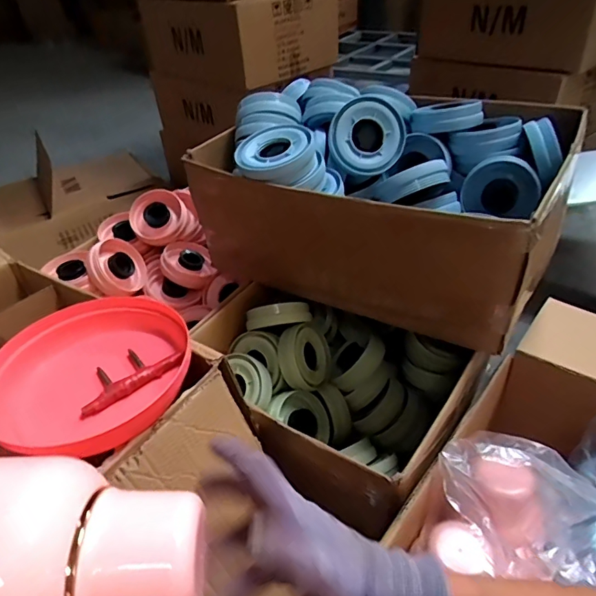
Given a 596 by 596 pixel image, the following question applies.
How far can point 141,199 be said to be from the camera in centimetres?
110.5

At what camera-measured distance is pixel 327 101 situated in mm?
897

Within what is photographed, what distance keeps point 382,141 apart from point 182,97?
136.6 cm

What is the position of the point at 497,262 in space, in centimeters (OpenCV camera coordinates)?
(27.5, -4.8, 62.7)

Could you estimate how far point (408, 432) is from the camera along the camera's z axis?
882mm

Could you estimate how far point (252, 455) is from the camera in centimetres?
31.7

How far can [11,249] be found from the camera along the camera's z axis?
6.020 feet

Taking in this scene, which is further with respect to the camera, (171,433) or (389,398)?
(389,398)

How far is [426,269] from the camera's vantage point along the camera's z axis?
27.33 inches

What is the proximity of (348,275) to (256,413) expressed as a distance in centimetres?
27.1

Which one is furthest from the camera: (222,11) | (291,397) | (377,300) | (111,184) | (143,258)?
(111,184)

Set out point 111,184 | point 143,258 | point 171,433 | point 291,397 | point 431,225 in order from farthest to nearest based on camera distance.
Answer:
point 111,184 > point 143,258 > point 291,397 > point 431,225 > point 171,433

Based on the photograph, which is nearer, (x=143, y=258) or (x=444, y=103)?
(x=444, y=103)

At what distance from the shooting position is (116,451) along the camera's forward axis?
0.47 metres

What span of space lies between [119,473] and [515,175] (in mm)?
790

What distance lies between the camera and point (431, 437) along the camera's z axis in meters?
0.65

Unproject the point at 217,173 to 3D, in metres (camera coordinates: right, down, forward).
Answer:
(-0.145, -0.223, 0.815)

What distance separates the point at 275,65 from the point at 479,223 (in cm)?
139.2

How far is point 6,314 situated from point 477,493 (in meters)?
0.72

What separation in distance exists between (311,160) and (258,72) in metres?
1.09

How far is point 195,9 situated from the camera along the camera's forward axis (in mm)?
1619

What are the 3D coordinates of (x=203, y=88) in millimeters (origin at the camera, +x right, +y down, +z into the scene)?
(-374, -830, 1799)

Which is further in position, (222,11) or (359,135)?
(222,11)
